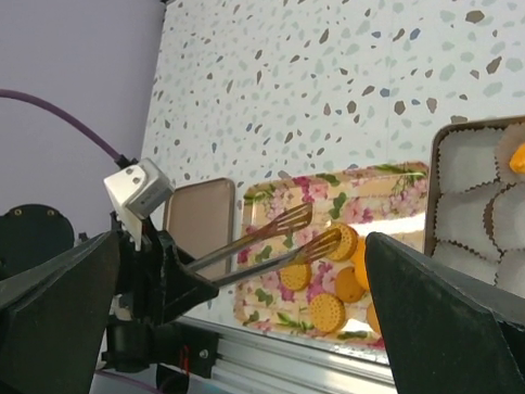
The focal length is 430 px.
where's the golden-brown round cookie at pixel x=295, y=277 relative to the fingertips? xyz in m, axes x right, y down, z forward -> (0.069, 0.097, 0.421)
